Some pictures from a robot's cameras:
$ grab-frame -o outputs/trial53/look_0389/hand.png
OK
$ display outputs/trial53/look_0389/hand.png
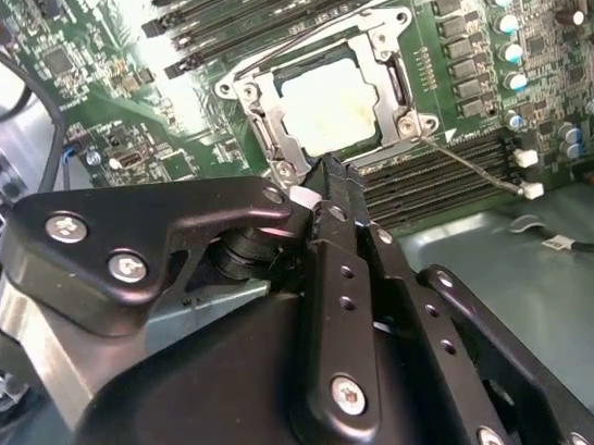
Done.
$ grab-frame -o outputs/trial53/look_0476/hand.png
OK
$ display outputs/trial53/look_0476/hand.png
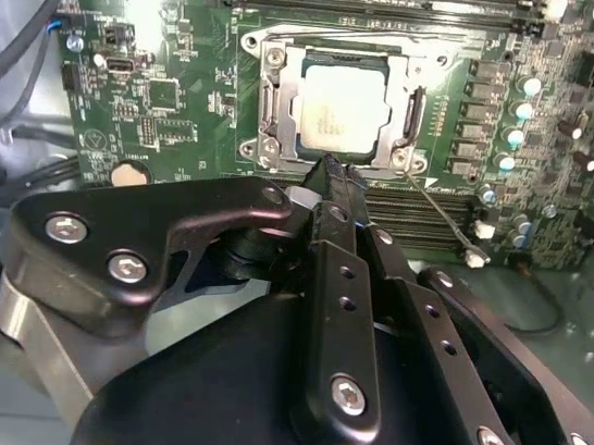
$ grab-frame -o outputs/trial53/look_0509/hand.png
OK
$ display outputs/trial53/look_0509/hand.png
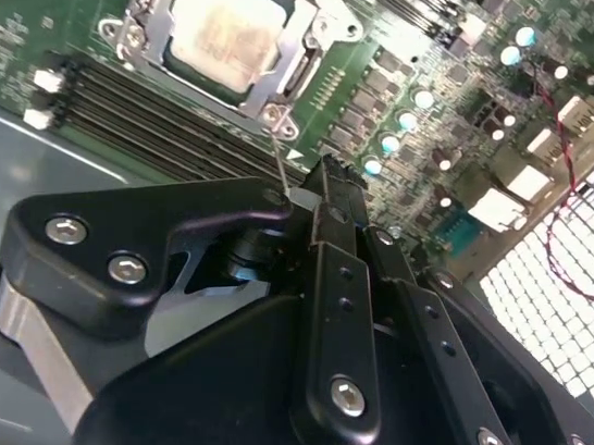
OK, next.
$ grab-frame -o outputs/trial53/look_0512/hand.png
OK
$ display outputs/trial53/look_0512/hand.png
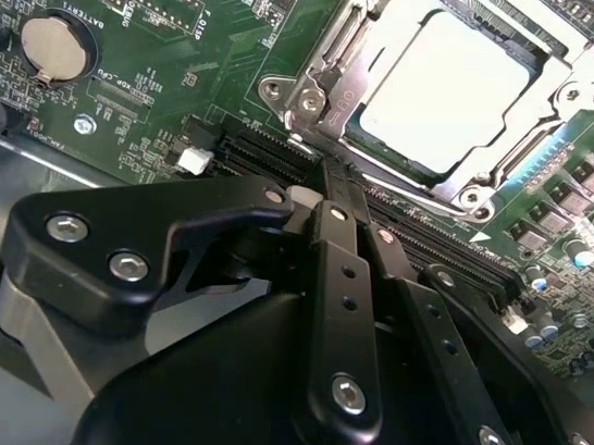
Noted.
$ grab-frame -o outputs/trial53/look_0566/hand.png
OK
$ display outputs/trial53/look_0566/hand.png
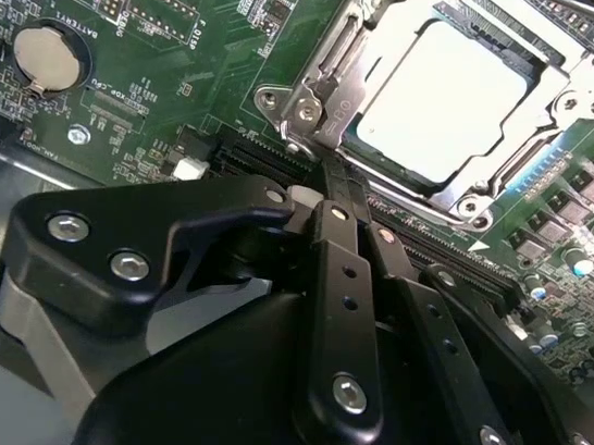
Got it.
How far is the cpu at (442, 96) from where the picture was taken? 13.2 cm
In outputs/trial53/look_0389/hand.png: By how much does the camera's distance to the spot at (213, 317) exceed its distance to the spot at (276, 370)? 20.4 cm
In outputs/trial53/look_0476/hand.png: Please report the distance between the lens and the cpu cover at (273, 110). 21.9 cm
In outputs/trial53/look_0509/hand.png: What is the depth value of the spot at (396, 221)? 24.4 cm
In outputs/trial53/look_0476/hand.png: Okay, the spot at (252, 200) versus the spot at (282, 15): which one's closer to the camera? The spot at (252, 200)
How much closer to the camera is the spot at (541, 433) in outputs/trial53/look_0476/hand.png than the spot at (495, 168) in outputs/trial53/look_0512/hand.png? 7.1 cm
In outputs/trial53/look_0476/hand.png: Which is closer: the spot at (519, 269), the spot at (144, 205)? The spot at (144, 205)
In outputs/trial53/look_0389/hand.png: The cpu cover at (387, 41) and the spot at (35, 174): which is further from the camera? The spot at (35, 174)
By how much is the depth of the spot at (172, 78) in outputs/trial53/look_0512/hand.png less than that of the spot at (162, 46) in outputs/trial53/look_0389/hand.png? 6.6 cm
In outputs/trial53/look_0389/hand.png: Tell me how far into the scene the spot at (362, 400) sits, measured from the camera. 6.3 cm
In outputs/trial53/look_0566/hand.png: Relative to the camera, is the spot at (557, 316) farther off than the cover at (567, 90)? Yes
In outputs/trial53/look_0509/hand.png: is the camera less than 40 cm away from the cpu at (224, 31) Yes
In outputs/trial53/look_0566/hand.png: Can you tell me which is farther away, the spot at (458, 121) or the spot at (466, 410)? The spot at (458, 121)
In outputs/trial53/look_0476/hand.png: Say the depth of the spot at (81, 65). 21.8 cm
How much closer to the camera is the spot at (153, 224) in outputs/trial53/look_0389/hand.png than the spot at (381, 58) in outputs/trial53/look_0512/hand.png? 4.9 cm
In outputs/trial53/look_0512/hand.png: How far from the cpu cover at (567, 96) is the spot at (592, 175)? 3.3 cm
